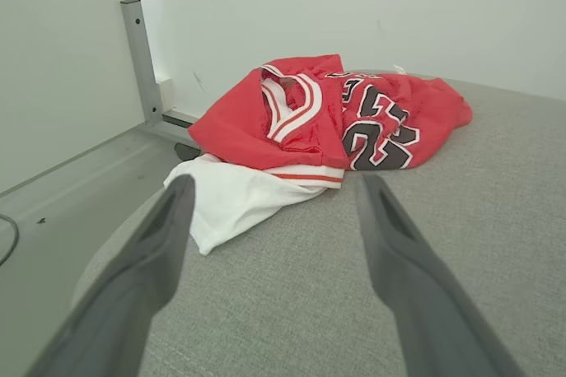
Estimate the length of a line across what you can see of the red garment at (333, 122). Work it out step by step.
Real size ≈ 21.7 cm
Edges: (222, 97), (438, 147)
Size in the image = sqrt((438 - 222)^2 + (147 - 97)^2) = 222 px
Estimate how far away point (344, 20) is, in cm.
75.9
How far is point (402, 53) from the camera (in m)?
0.727
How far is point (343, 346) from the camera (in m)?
0.224
